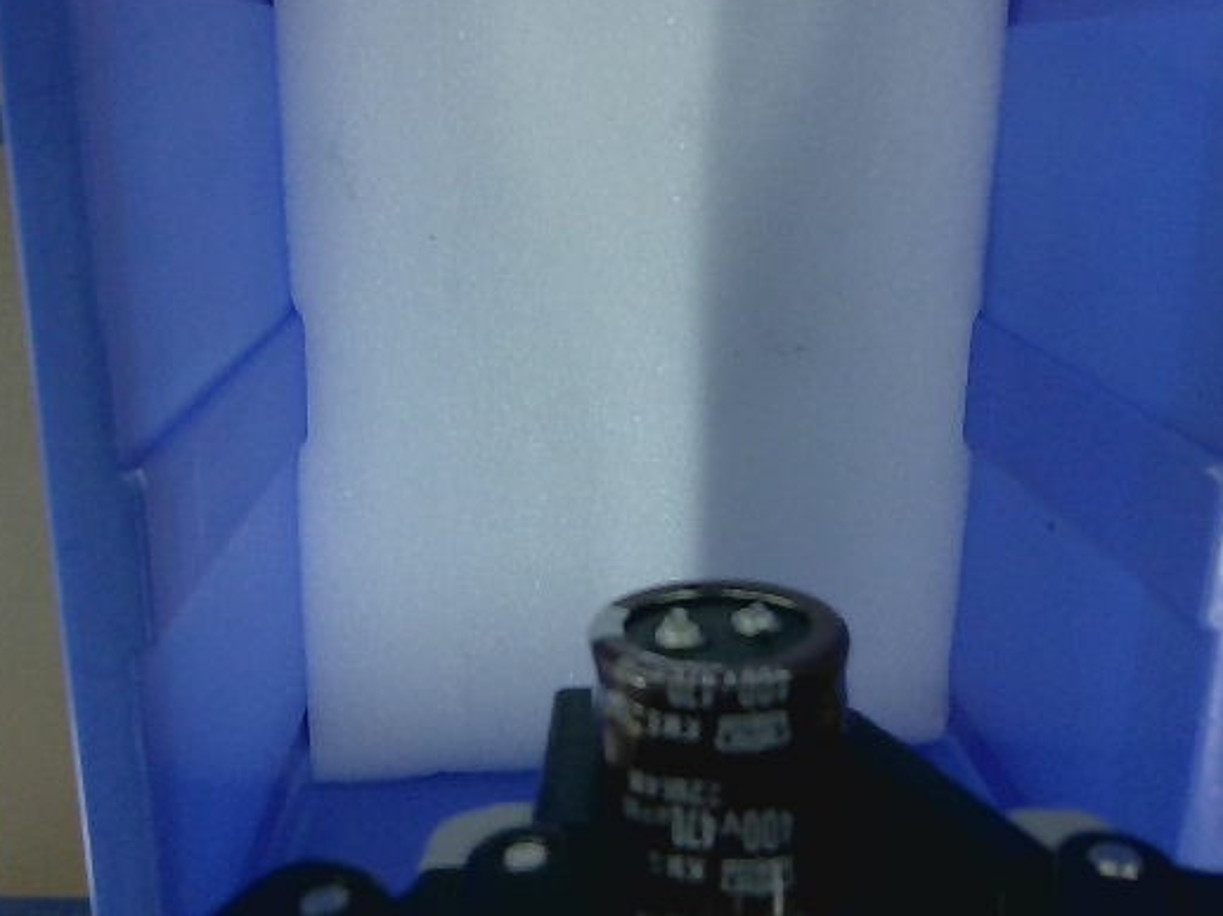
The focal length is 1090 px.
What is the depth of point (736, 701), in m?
0.122
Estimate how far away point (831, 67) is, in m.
0.285
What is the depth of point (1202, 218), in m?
0.206
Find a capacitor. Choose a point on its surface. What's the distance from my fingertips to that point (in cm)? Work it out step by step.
Where the fingertips would meet: at (715, 752), depth ≈ 16.0 cm
Capacitor: at (717, 673), depth ≈ 12.3 cm
Ahead = object depth - fingertip depth = 12.3 - 16.0 = -3.7 cm
Right of the fingertips ≈ -0.2 cm
Down from the fingertips ≈ -2.3 cm
Total distance = √(ahead² + right² + down²) = √((-3.7)² + (-0.2)² + (-2.3)²) = 4.4 cm
